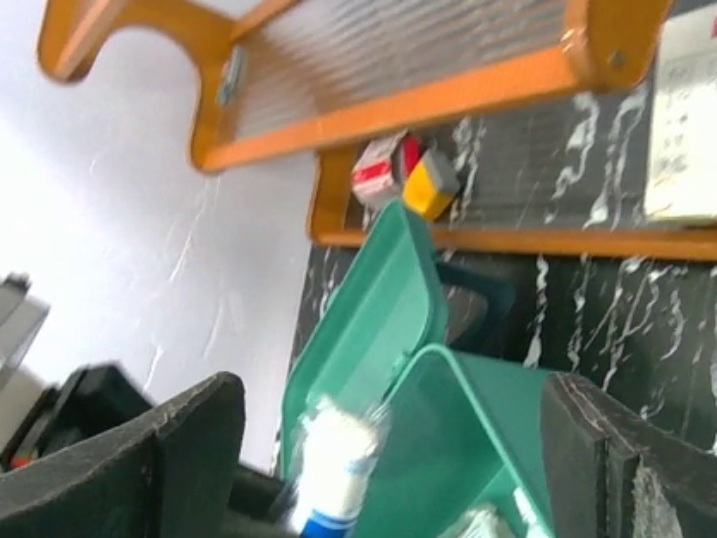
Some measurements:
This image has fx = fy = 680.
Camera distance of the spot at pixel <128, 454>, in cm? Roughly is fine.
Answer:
I'd estimate 10 centimetres.
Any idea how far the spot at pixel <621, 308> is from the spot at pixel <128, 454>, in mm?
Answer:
About 366 millimetres.
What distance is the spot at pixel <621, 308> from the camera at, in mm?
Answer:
405 millimetres.
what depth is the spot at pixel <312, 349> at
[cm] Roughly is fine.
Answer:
It's 57 centimetres away.
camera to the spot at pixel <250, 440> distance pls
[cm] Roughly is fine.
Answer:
About 80 centimetres.
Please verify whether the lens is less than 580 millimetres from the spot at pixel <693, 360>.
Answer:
yes
